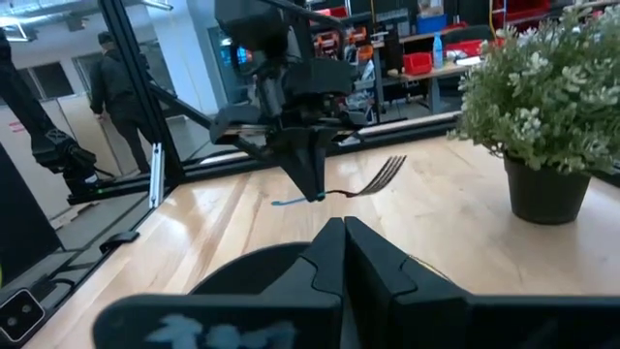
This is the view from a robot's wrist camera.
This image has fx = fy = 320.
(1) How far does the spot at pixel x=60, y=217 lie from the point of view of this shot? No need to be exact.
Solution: approx. 270 cm
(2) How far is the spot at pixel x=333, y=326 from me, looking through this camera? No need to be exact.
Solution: approx. 4 cm
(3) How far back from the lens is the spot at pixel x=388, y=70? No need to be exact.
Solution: approx. 231 cm
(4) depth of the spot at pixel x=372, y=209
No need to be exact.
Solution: approx. 46 cm
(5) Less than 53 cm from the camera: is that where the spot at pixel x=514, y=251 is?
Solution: yes
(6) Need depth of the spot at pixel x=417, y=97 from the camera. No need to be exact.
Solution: approx. 353 cm
